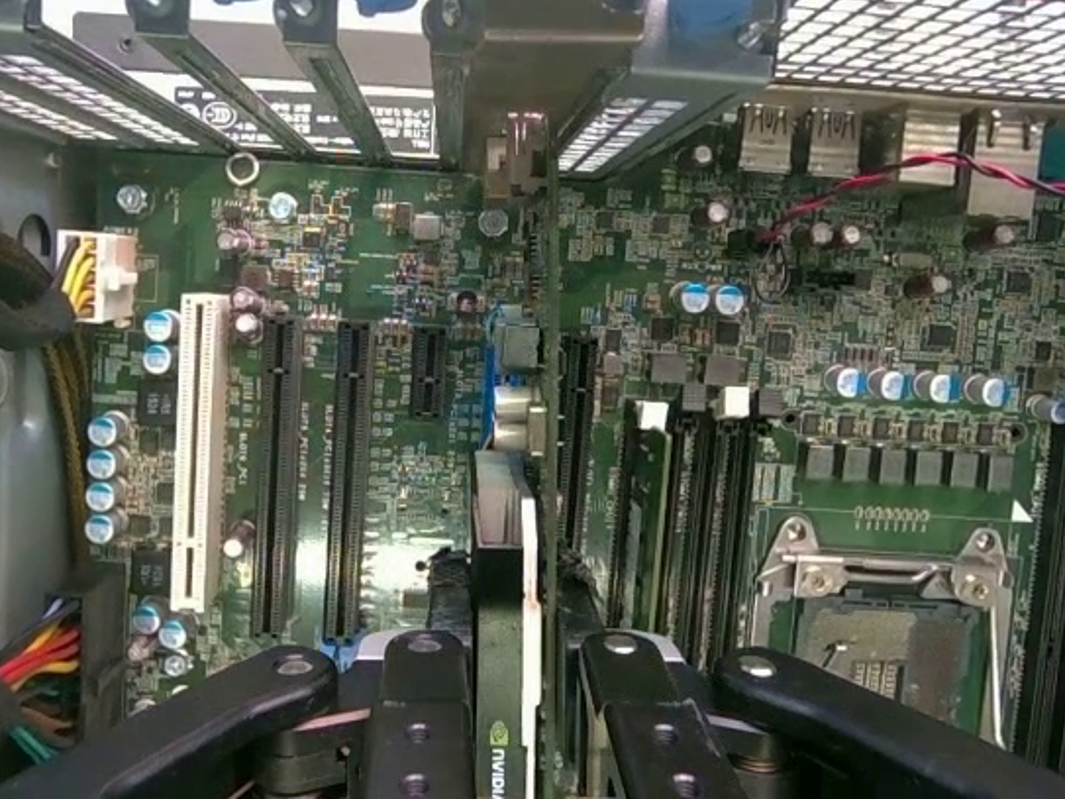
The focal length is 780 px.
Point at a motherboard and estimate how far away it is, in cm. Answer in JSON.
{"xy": [811, 417], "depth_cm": 21.8}
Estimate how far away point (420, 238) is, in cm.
21.3
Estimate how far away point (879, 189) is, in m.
0.200
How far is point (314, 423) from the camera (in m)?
0.218
